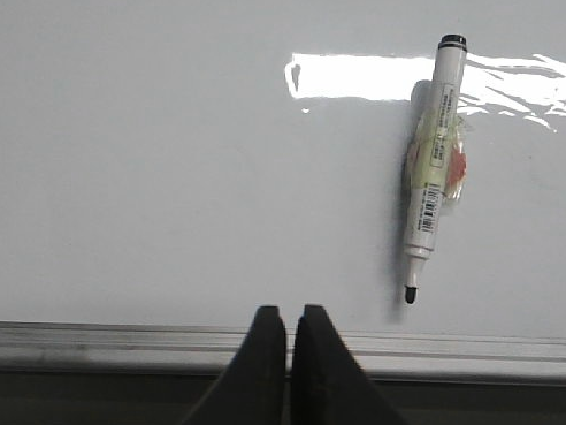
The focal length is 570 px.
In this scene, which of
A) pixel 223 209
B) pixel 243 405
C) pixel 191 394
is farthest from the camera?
pixel 223 209

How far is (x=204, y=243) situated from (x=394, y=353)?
107mm

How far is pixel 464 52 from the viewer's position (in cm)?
27.9

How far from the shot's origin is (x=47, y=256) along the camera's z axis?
27.6 centimetres

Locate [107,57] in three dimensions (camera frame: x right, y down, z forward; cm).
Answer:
(-9.1, -8.1, 29.4)

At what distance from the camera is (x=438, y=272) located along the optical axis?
0.29m

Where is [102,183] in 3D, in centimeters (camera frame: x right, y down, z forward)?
(-8.9, -1.4, 28.3)

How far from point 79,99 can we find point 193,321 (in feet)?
0.41

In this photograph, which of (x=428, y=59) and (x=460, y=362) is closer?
(x=460, y=362)

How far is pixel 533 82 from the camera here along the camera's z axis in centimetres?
31.0

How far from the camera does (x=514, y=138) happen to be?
304 millimetres

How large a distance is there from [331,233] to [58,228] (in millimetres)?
134

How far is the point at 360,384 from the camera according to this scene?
85 mm

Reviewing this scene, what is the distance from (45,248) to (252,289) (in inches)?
3.97

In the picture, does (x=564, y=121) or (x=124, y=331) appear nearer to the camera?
(x=124, y=331)

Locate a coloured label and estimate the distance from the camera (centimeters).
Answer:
(450, 161), 27.5 centimeters

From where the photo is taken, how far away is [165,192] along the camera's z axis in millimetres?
284

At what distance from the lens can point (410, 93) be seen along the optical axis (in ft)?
0.99
